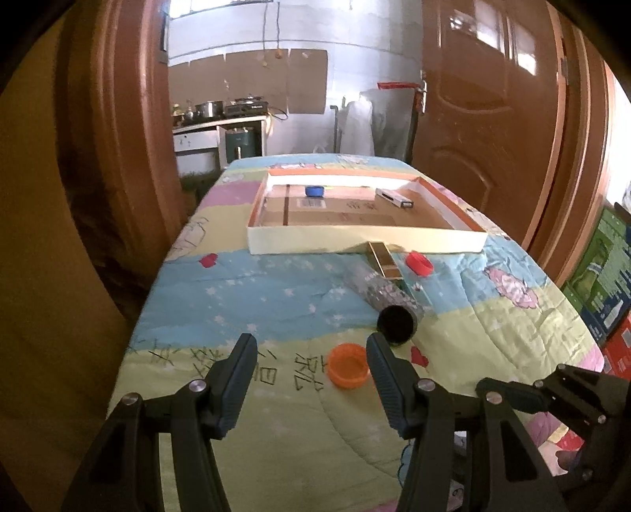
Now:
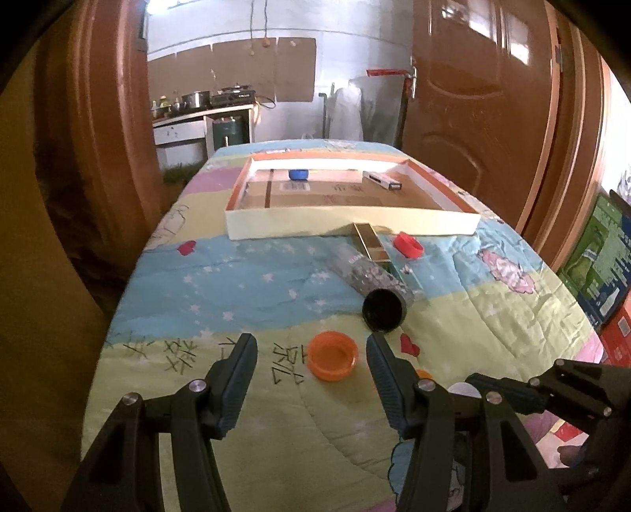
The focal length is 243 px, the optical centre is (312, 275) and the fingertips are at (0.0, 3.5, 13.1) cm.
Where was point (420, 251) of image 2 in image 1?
[430, 269]
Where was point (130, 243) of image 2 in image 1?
[151, 252]
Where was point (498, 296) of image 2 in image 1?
[502, 312]
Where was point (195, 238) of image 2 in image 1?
[216, 251]
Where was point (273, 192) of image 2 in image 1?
[290, 208]
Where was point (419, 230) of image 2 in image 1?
[429, 248]
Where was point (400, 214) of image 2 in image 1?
[411, 233]
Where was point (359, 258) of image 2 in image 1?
[374, 275]
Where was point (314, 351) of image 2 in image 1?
[333, 361]
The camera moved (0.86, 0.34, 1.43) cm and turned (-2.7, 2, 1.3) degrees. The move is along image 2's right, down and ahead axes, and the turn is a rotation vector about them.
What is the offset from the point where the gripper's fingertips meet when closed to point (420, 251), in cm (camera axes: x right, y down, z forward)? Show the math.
In image 1: (430, 269)
Lens distortion: small
With the camera's turn undone = (430, 269) rotated by (2.7, -2, -1.3) degrees = (420, 255)
Shift in y = 255 - 251 = 4 px, too small to triangulate
Depth by eye: about 21.6 cm
Right of the camera: about 10.3 cm
Down from the camera: about -2.3 cm
Offset = (right, down, depth) - fingertips = (10.3, -2.3, 21.6) - (0.0, 3.5, 13.1) = (10.3, -5.8, 8.5) cm
Would closing now pinch that exact spot? no
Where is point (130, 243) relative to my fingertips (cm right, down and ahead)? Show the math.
In image 1: (151, 252)
Lens distortion: too large to triangulate
Depth by eye: about 21.2 cm
Right of the camera: about -20.3 cm
Down from the camera: about -3.6 cm
Offset = (right, down, depth) - fingertips = (-20.3, -3.6, 21.2) - (0.0, 3.5, 13.1) = (-20.3, -7.1, 8.1) cm
Would closing now pinch that exact spot? no
